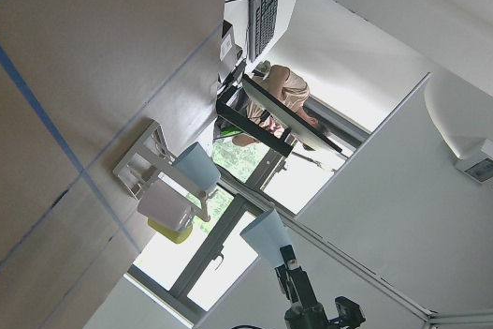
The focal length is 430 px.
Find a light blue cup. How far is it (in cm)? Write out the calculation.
Position in the image: (193, 162)
Edge pixels: (183, 152), (215, 184)
Span in the image = √((215 − 183)² + (184 − 152)²) = 45 px
True span ≈ 9.1 cm
Distance = focal length × true span ÷ span in the image = 430 × 9.1 ÷ 45 = 87.0 cm
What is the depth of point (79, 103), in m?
0.588
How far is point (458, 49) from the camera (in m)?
2.253
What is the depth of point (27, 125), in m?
0.515
